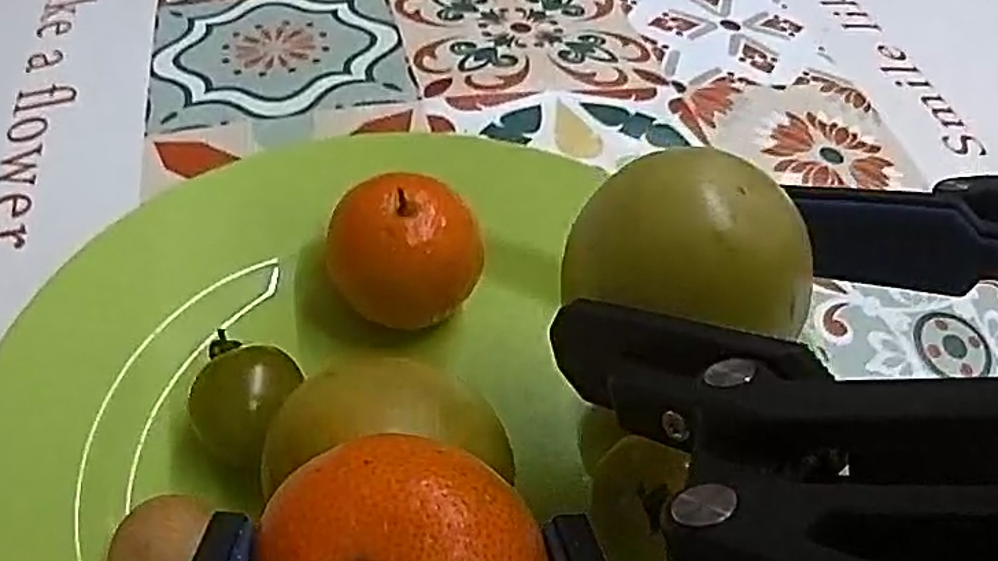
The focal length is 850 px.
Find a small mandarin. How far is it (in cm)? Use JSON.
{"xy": [405, 251], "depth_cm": 20.3}
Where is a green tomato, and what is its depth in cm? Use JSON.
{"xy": [244, 399], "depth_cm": 18.6}
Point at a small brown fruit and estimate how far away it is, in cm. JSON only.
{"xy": [158, 550], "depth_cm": 16.1}
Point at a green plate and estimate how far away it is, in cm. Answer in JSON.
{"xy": [25, 488], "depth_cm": 18.0}
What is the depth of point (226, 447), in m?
0.19
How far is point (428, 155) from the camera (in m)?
0.25
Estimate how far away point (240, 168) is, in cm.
24.2
